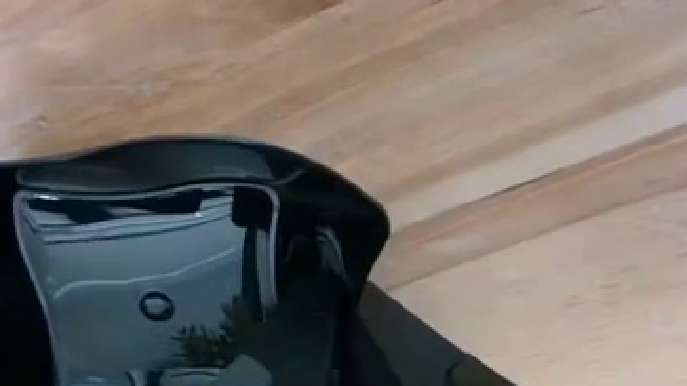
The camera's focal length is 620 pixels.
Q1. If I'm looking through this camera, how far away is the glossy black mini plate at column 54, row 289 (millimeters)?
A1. I'd estimate 120 millimeters.

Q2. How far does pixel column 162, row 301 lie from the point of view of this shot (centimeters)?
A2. Pixel column 162, row 301 sits about 11.9 centimeters away.

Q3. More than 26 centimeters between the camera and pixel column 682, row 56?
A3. no

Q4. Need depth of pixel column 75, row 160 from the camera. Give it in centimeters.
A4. I'd estimate 11.3 centimeters.

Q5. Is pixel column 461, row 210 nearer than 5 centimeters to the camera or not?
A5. no

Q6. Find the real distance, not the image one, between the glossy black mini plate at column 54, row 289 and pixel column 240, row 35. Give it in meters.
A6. I get 0.064 meters.

